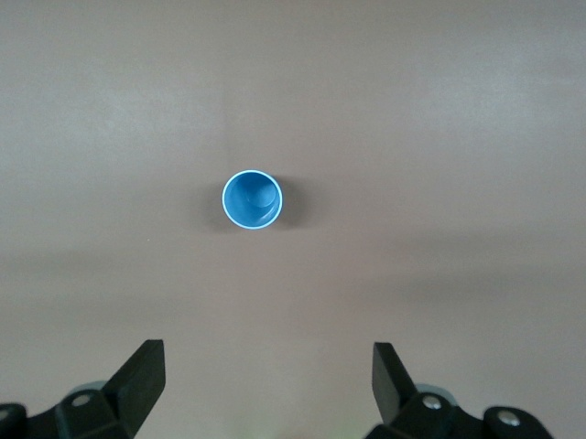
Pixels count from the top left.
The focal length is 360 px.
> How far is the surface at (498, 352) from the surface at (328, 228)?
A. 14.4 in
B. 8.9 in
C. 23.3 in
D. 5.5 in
A
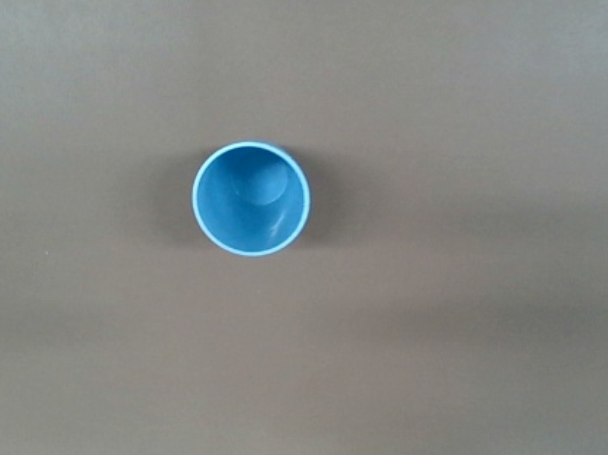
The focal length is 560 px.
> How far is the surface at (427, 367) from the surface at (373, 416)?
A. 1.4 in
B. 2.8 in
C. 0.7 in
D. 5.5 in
B
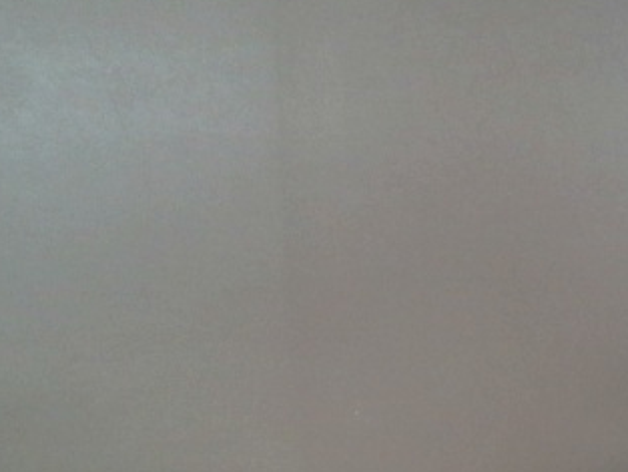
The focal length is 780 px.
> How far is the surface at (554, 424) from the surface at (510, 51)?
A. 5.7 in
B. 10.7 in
B
